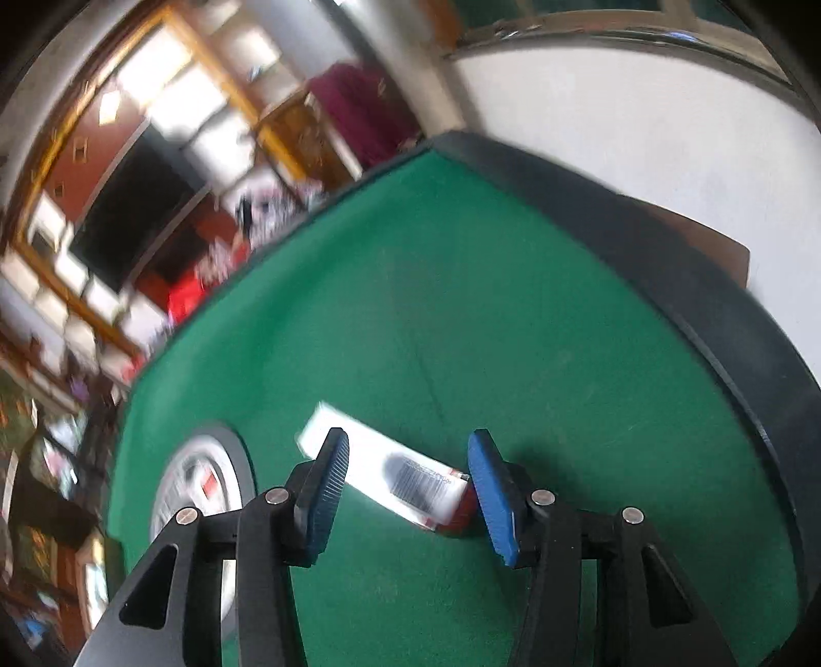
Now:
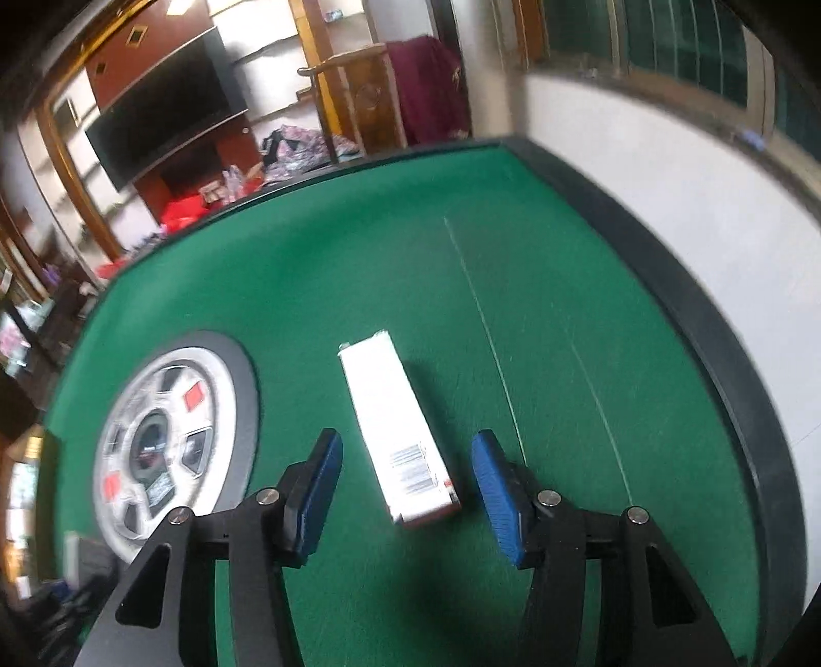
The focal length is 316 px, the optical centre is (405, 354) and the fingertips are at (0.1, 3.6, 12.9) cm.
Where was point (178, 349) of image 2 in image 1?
[192, 442]
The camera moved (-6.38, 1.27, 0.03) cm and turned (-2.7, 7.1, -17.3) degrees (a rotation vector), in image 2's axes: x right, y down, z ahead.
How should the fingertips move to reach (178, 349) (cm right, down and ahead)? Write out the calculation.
In image 1: (192, 442)
Lens distortion: too large to triangulate
Depth ≈ 25.2 cm
Right of the camera ≈ -22.4 cm
Down from the camera ≈ -0.5 cm
From the fingertips = (right, down, depth) − fingertips = (-22.4, -0.5, 25.2) − (0.1, 3.6, 12.9) = (-22.5, -4.1, 12.3) cm
Between the fingers? no
